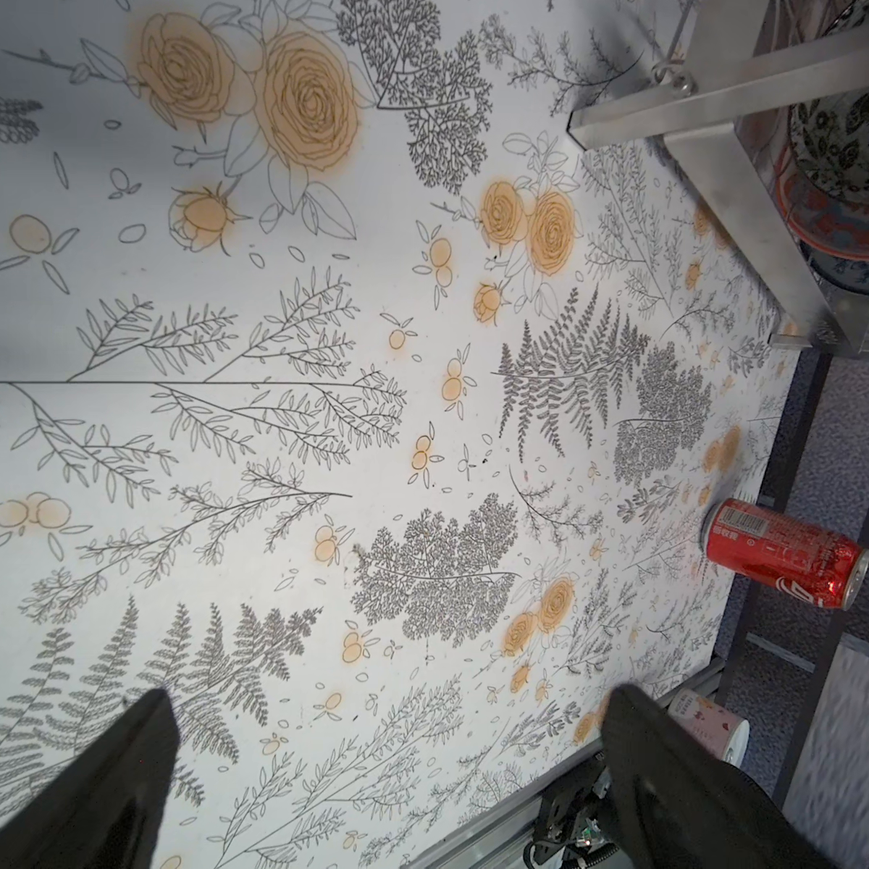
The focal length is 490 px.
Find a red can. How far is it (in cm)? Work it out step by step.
Position in the image: (795, 556)
Edge pixels: (769, 585), (796, 520)
Size in the image = √((796 − 769)² + (585 − 520)²) = 70 px
Real size ≈ 6.1 cm
Depth = focal length × real size ÷ size in the image = 490 × 6.1 ÷ 70 = 42.7 cm
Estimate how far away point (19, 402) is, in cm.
14.2
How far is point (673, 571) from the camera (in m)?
0.48
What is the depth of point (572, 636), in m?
0.38
